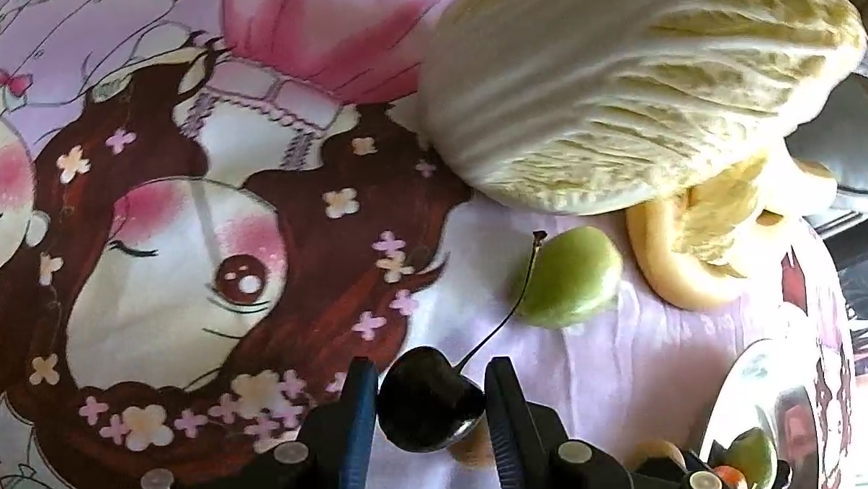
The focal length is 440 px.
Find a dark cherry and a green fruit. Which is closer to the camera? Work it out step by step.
Dark cherry: pixel (426, 407), depth ≈ 11.2 cm
Green fruit: pixel (574, 280), depth ≈ 17.3 cm
Compare the depths: 11.2 < 17.3
Closer: dark cherry
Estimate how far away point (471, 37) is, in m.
0.14
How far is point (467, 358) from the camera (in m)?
0.17
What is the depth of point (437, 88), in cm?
15.9
